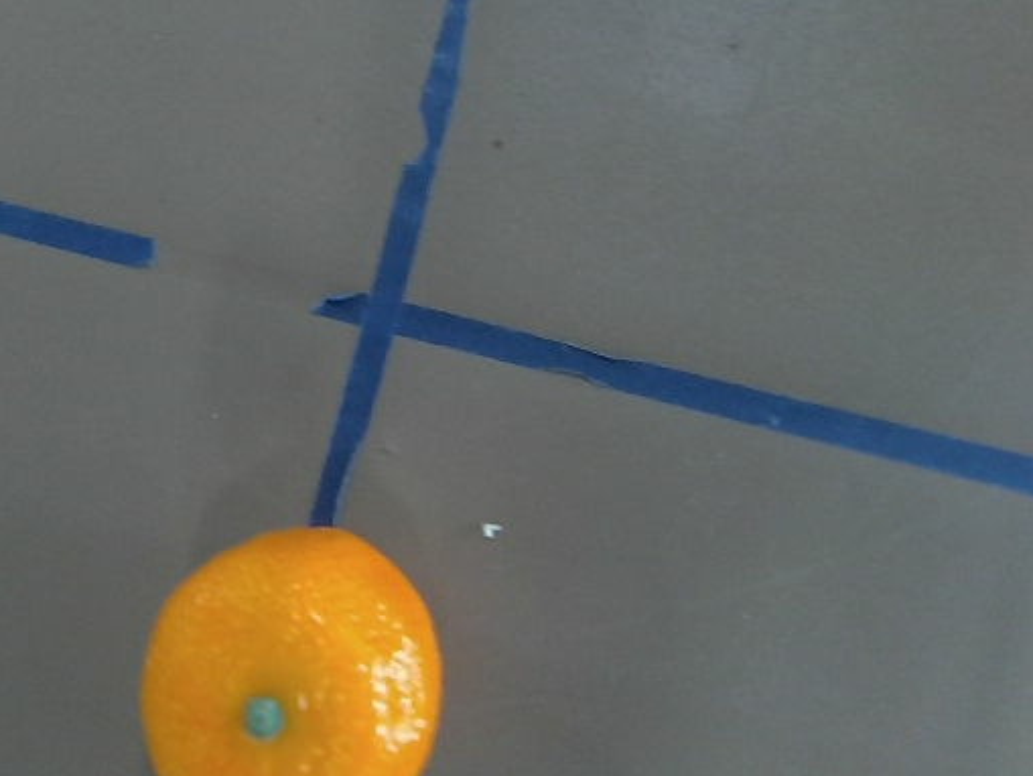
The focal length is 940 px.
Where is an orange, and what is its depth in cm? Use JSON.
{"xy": [293, 657], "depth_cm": 20.8}
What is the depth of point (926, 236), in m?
0.263
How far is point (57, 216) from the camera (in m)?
0.290
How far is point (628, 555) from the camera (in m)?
0.259
